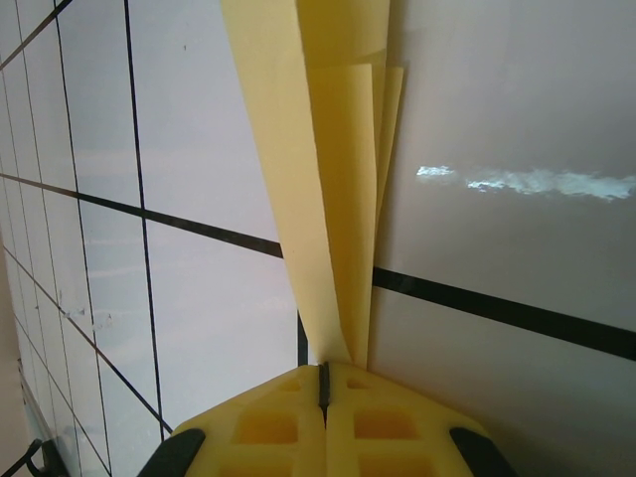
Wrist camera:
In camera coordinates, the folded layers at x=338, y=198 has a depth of 8 cm.
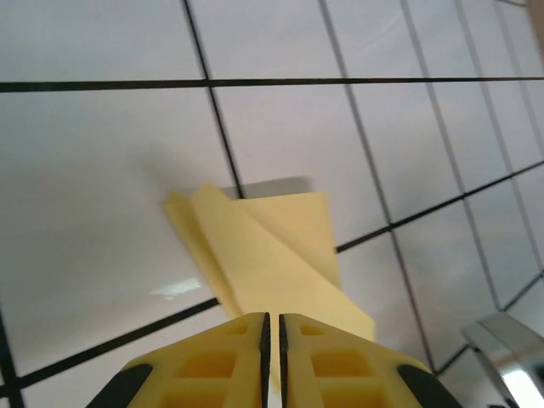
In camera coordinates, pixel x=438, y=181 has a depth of 26 cm.
